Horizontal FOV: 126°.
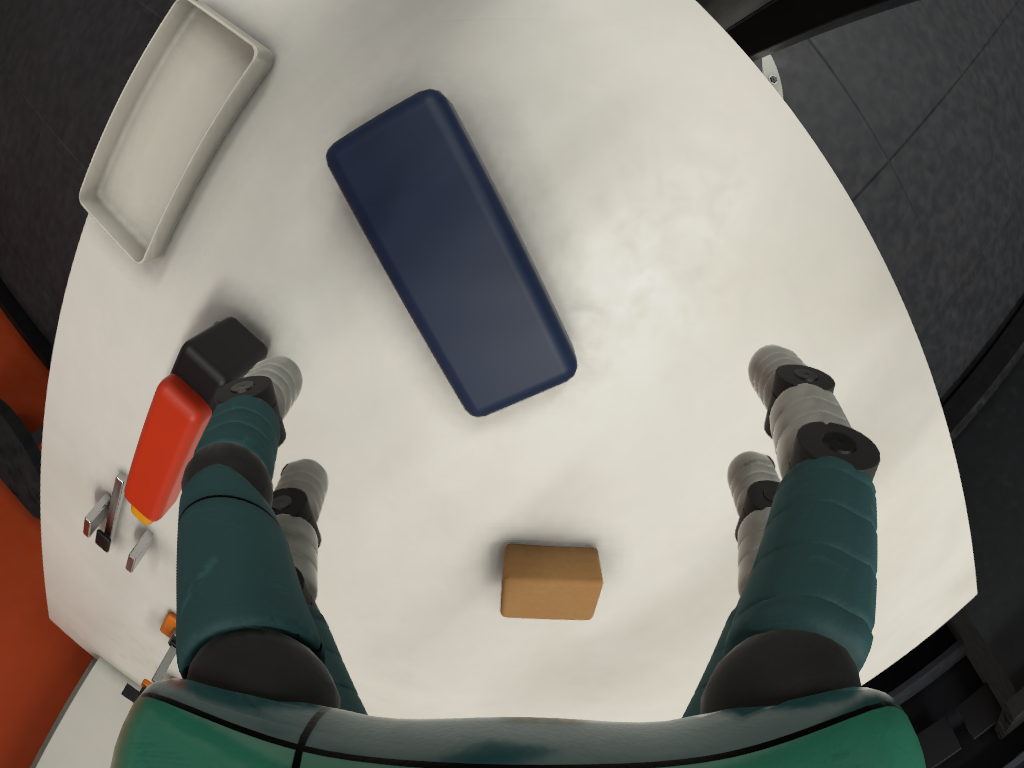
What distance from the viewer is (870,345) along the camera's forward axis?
0.33 m

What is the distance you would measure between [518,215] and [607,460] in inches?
8.28

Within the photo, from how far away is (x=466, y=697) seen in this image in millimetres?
565

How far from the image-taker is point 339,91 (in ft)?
0.87

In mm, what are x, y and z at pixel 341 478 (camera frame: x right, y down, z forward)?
(-155, 86, 400)

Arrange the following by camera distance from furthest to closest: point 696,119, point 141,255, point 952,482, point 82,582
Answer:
point 82,582 → point 952,482 → point 141,255 → point 696,119

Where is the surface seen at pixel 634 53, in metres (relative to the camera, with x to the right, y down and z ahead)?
(0.082, -0.222, 0.252)

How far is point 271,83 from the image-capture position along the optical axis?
26.0cm

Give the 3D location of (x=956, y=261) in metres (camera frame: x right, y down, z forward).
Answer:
(1.480, -0.408, 1.011)

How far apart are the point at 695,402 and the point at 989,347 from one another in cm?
186.5

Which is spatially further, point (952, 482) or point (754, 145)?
point (952, 482)

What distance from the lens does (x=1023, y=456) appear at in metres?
0.82

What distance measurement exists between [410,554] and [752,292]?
39.1cm

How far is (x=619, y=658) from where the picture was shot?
51.3 centimetres

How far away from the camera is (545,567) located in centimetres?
39.5

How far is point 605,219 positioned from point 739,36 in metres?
0.65

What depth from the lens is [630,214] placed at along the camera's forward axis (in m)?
0.30

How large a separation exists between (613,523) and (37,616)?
1554 millimetres

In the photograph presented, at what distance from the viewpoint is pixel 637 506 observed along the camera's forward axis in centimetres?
40.4

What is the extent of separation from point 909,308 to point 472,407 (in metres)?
1.53

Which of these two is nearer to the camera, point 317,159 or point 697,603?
point 317,159

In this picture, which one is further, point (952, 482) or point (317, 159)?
point (952, 482)

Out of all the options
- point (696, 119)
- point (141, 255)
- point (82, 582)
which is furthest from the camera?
point (82, 582)
